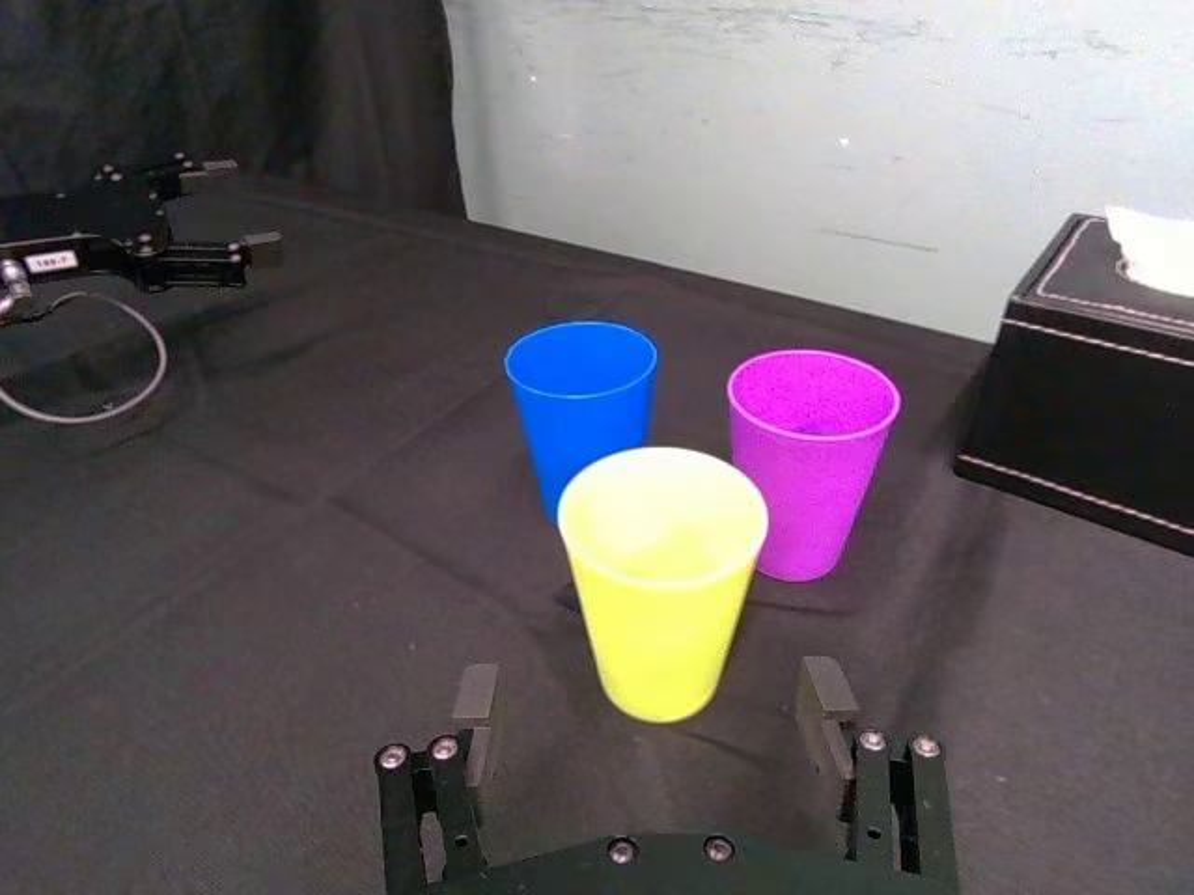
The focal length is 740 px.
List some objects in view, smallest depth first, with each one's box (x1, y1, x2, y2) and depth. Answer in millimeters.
yellow cup: [558, 448, 769, 722]; 270 mm
black tissue box: [955, 216, 1194, 554]; 309 mm
purple cup: [728, 351, 901, 582]; 321 mm
blue cup: [506, 321, 659, 520]; 352 mm

